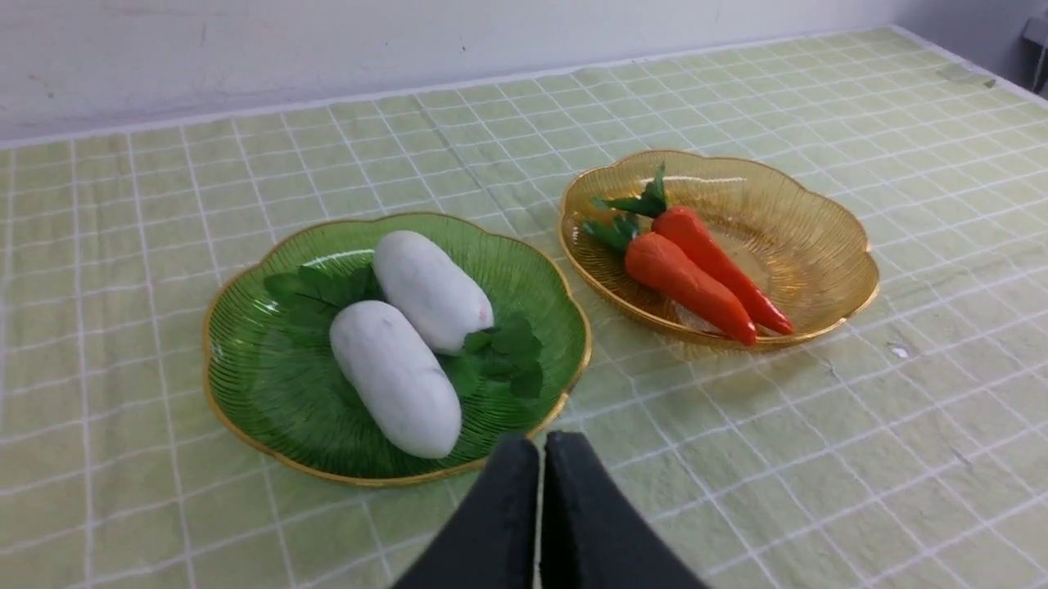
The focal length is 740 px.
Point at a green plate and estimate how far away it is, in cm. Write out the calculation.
Position in the image: (278, 391)
Endpoints: (204, 371), (589, 328)
Size in pixels = sqrt((589 - 204)**2 + (371 - 328)**2) = 387 px
Actual size ~ 24.4 cm
Distance = focal length * actual size / size in pixels = 740 * 24.4 / 387 = 46.7 cm
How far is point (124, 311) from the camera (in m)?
0.536
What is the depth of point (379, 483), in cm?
39.8
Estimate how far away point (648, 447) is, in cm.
47.4
